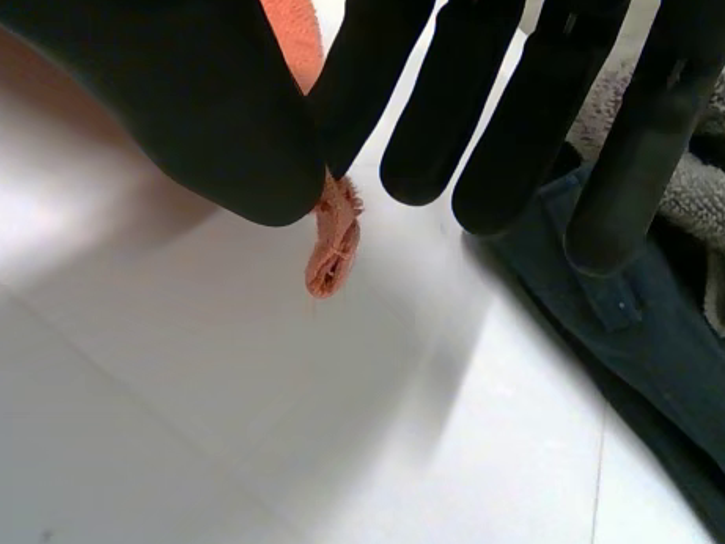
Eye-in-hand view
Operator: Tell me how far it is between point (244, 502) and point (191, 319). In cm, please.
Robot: About 4.6 centimetres.
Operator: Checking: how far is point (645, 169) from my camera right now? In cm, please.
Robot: About 10.9 centimetres.
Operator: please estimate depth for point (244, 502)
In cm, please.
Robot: About 14.2 centimetres.
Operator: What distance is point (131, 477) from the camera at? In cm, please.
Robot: About 13.2 centimetres.
